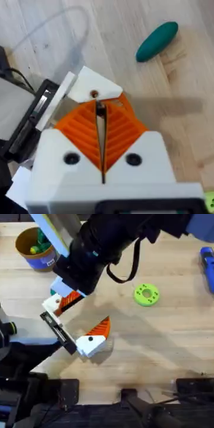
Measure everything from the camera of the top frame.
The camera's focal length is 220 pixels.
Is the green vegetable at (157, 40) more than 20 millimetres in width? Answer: Yes
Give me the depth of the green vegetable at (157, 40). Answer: Somewhere near 0.379 metres.
